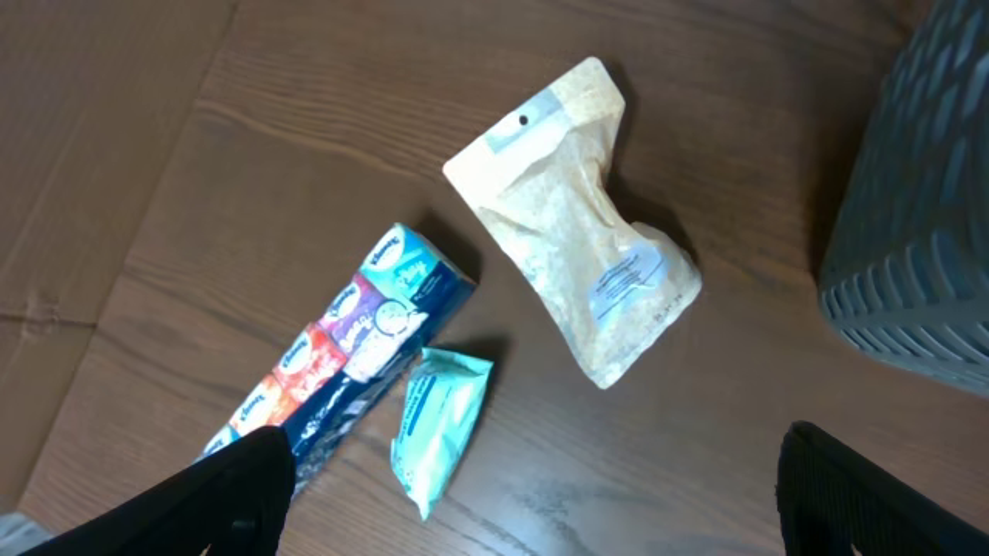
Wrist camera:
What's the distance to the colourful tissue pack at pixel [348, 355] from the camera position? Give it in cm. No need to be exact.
38 centimetres
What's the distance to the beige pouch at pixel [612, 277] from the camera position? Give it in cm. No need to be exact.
36 centimetres
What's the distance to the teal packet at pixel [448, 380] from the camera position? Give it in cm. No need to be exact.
38 centimetres
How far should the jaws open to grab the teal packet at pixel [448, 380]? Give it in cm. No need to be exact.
5 centimetres
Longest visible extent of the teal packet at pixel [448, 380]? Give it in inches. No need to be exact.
5 inches
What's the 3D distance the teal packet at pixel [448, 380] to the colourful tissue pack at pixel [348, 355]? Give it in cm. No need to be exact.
8 centimetres
